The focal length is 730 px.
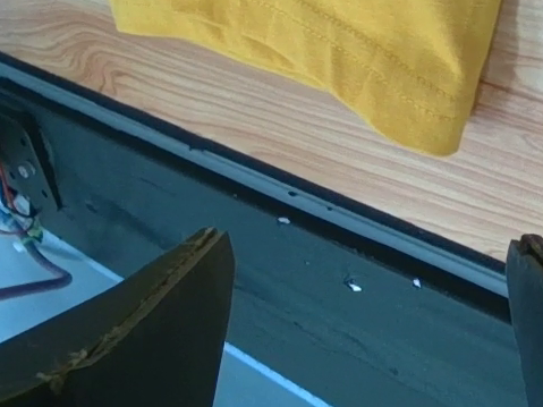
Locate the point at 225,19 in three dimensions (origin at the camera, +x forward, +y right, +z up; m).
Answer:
(0.253, -0.015, 0.063)

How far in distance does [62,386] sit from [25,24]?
0.362m

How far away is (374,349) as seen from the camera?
0.329 metres

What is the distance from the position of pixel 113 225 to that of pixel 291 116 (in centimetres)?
20.6

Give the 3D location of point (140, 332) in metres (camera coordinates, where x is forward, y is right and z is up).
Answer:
(0.100, -0.017, -0.017)

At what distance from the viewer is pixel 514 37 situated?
0.193m

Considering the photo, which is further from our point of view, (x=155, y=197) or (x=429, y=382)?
(x=155, y=197)

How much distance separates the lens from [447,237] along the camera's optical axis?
0.259 meters

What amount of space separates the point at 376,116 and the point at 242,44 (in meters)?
0.065

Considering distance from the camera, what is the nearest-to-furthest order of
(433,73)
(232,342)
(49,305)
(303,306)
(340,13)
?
1. (433,73)
2. (340,13)
3. (303,306)
4. (232,342)
5. (49,305)

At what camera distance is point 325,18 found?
0.228 m

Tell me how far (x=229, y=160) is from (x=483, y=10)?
17.2 cm

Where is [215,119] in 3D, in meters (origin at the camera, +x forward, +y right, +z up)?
(0.323, -0.023, 0.037)

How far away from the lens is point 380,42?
0.216 metres

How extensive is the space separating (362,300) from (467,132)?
11.5 cm

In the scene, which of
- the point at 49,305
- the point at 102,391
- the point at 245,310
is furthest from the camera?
the point at 49,305

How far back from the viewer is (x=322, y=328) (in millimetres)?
350

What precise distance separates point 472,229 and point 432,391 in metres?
0.098

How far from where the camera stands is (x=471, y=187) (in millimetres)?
237

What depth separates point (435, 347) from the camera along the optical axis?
0.296 meters

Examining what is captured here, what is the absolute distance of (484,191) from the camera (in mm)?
233

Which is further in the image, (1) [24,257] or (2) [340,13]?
(1) [24,257]

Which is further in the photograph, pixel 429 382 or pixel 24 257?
pixel 24 257
